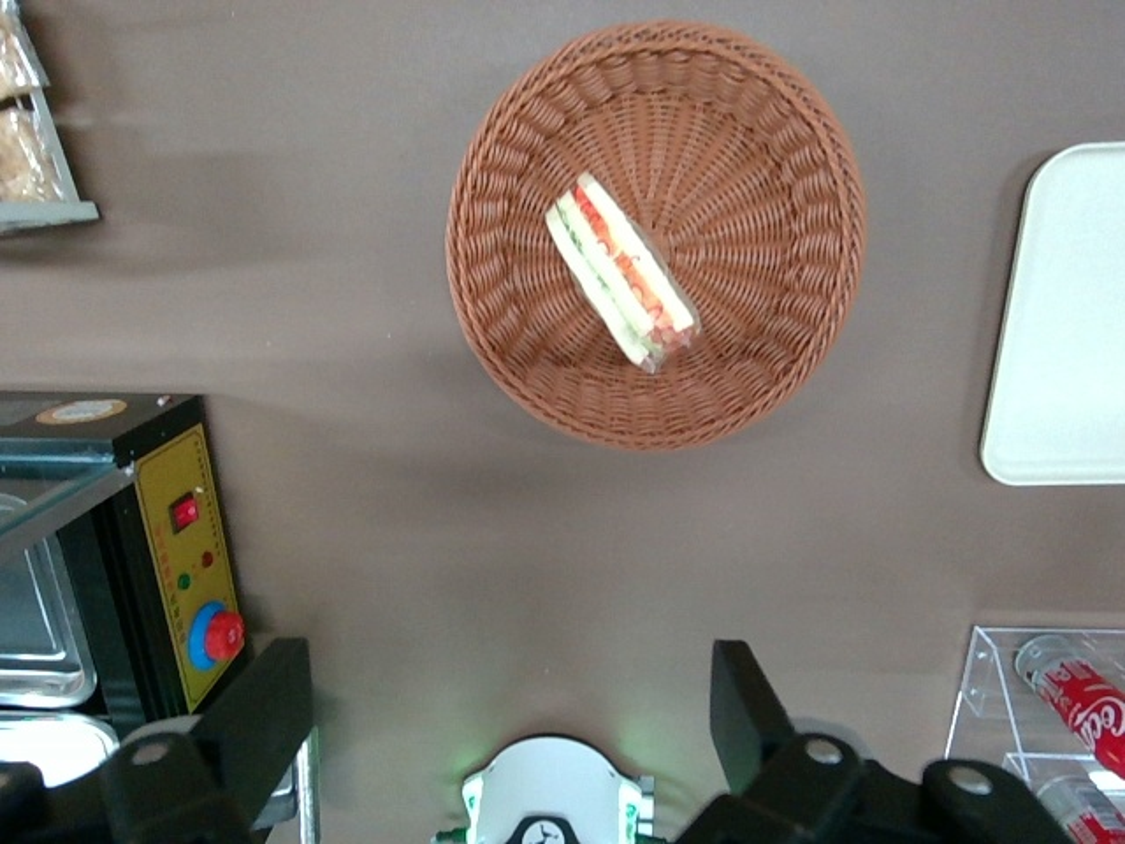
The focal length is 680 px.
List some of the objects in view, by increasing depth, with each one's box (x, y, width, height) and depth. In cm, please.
1. wrapped sandwich: [545, 174, 155, 199]; 45.4 cm
2. brown wicker basket: [446, 21, 419, 429]; 49.7 cm
3. gray rack: [0, 0, 100, 234]; 51.2 cm
4. red soda bottle: [1014, 635, 111, 142]; 54.6 cm
5. white tray: [981, 142, 144, 343]; 55.5 cm
6. metal tray: [0, 492, 97, 217]; 56.0 cm
7. metal tray: [0, 712, 118, 76]; 58.2 cm
8. clear plastic bin: [946, 626, 179, 185]; 65.9 cm

